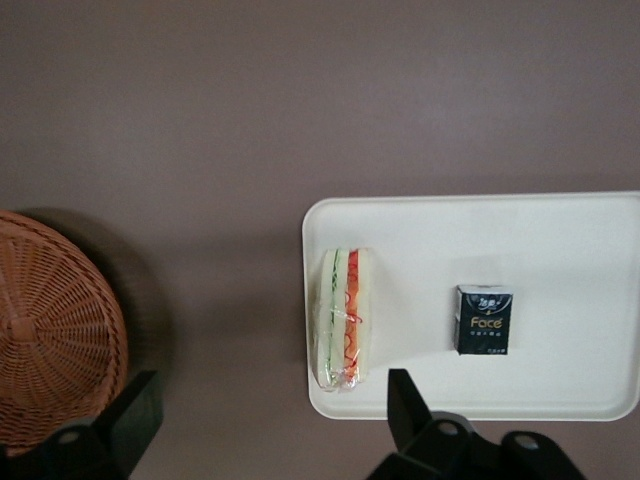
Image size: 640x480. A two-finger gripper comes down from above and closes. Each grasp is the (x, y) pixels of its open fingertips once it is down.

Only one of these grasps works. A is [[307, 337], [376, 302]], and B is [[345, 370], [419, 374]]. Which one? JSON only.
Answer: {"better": "A", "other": "finger_hits_object"}

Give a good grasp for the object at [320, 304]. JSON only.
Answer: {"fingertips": [[305, 319], [378, 318]]}

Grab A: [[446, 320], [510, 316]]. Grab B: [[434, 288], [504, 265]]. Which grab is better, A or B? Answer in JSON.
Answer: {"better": "A", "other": "slips"}

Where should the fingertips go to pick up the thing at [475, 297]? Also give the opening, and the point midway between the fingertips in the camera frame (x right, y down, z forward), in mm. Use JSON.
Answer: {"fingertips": [[441, 336], [511, 341]], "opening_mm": 79, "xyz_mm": [175, 107, 440]}

